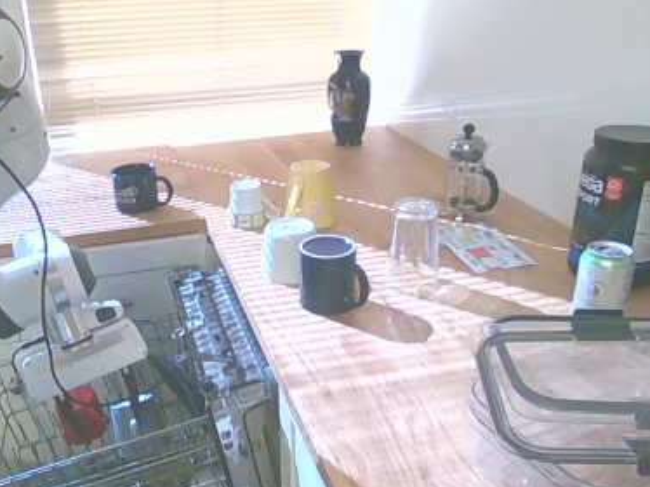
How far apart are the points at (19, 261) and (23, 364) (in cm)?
19.1
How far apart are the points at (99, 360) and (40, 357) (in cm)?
9.2
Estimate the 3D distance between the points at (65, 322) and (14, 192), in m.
0.273
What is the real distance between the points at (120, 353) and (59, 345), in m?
0.097
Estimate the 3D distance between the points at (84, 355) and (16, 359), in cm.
10.7
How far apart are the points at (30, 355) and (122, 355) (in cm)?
14.4
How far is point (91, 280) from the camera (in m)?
1.001
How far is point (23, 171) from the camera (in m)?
0.849
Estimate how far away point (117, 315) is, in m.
1.090
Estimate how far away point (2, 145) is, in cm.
81.7
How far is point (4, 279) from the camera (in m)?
0.955
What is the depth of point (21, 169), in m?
0.846
